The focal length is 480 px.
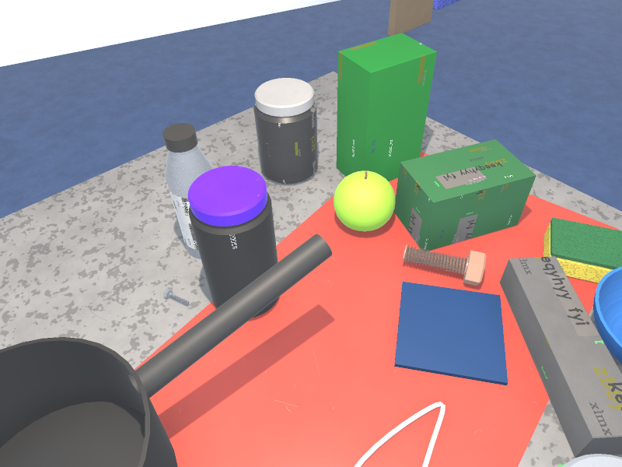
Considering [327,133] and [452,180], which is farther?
[327,133]

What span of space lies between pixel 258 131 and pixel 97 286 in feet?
0.836

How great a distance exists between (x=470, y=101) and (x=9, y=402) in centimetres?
204.4

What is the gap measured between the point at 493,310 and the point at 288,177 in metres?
0.290

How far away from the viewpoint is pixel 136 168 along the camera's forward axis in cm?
65.9

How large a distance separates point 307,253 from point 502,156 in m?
0.287

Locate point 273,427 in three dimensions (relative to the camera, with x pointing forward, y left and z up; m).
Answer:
(0.399, 0.031, -0.161)

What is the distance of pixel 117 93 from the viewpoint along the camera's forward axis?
2190mm

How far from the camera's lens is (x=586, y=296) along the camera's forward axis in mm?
486

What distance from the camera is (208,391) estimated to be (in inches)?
16.64

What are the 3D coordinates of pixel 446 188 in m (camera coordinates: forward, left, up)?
(0.496, -0.140, 0.046)

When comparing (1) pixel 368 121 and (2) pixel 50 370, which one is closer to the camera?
(2) pixel 50 370

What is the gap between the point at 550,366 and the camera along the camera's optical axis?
0.406 metres

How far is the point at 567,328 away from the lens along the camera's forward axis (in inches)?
16.35

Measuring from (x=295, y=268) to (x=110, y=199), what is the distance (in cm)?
35.4

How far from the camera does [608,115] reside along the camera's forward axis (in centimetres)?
195.6

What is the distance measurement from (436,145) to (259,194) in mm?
374

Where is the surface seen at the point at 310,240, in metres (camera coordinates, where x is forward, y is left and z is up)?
(0.379, 0.000, -0.006)

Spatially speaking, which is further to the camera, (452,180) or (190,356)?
(452,180)

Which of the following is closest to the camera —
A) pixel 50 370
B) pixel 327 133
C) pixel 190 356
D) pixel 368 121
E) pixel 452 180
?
pixel 190 356

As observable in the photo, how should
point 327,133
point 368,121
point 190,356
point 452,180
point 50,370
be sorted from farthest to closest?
point 327,133
point 368,121
point 452,180
point 50,370
point 190,356

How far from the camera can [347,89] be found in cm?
54.7

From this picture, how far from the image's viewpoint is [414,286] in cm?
49.5
